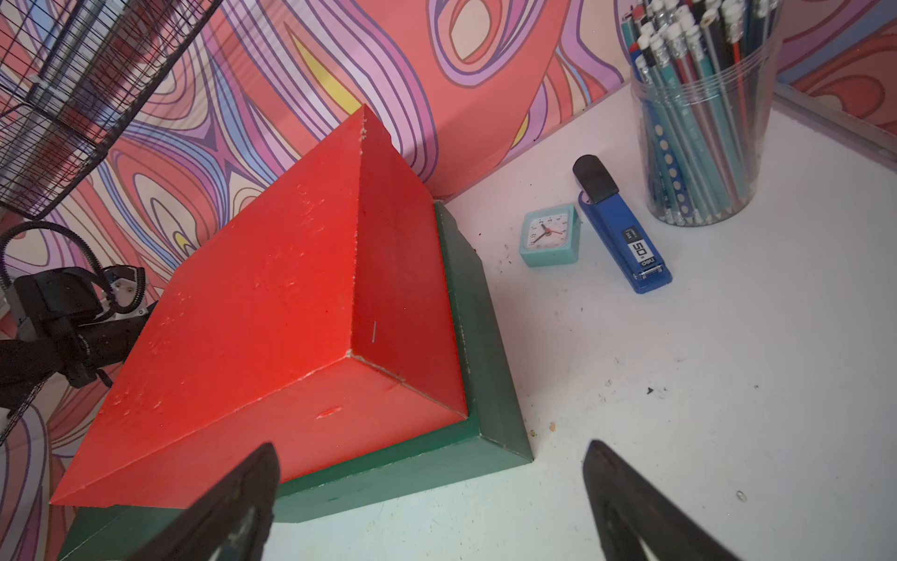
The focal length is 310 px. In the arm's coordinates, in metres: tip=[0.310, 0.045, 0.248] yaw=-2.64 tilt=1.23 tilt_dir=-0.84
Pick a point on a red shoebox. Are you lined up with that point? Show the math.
Red shoebox: pixel (297, 347)
Where the gripper would land if lowered vertically: (596, 526)
Offset right in the image ≈ -0.088 m
Offset up in the image ≈ 0.060 m
Image right, in the arm's axes = (cos(yaw), sin(yaw)) = (cos(-2.64), sin(-2.64)) = (-0.877, -0.481)
Image up, in the arm's axes = (-sin(yaw), cos(yaw)) = (0.481, -0.877)
Move = offset right × image right + offset up × image up = -0.088 × (-0.877, -0.481) + 0.060 × (0.481, -0.877) = (0.106, -0.010) m
New position = tip + move = (0.310, 0.045) + (0.106, -0.010) = (0.416, 0.035) m
Length of the move = √(0.106² + (-0.010)²) = 0.106 m
Lined up (within 0.02 m)? 0.106 ≥ 0.02, so no
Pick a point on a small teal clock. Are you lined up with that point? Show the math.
Small teal clock: pixel (549, 234)
Where the gripper would land if lowered vertically: (596, 526)
Offset right in the image ≈ 0.034 m (as if seen from straight overhead; perspective puts the point's pixel left of the landing spot)
Offset up in the image ≈ 0.262 m
Image right, in the arm's axes = (cos(yaw), sin(yaw)) = (cos(-2.64), sin(-2.64)) = (-0.877, -0.481)
Image up, in the arm's axes = (-sin(yaw), cos(yaw)) = (0.481, -0.877)
Move = offset right × image right + offset up × image up = 0.034 × (-0.877, -0.481) + 0.262 × (0.481, -0.877) = (0.096, -0.246) m
New position = tip + move = (0.310, 0.045) + (0.096, -0.246) = (0.406, -0.201) m
Length of the move = √(0.096² + (-0.246)²) = 0.264 m
Lined up (within 0.02 m)? 0.264 ≥ 0.02, so no
